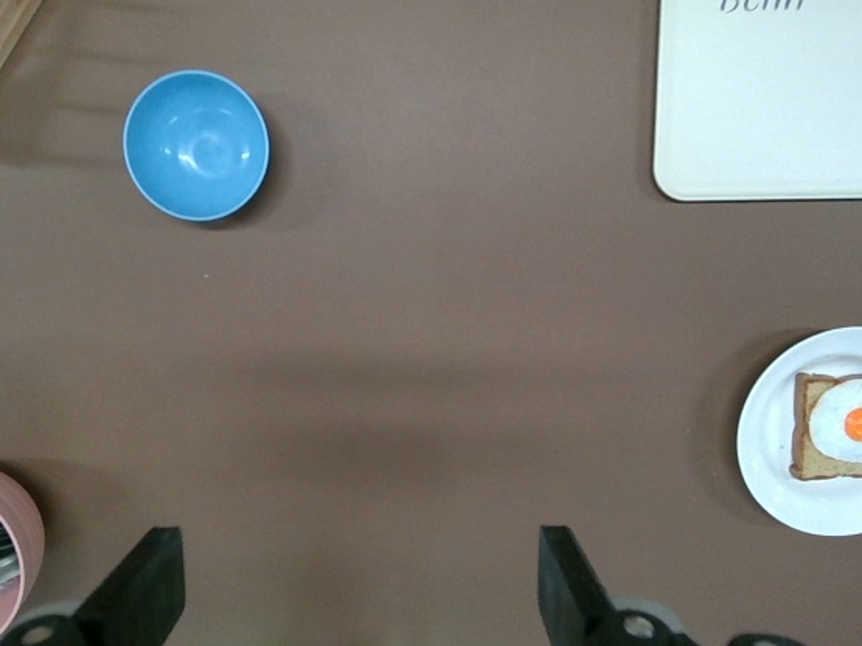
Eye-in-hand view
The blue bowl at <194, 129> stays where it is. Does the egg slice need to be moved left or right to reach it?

Left

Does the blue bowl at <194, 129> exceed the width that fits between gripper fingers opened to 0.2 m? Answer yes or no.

No

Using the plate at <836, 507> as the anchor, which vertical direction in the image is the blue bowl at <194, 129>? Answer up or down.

Up

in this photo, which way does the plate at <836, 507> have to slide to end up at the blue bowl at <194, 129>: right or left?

Left

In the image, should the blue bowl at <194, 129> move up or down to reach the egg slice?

Down

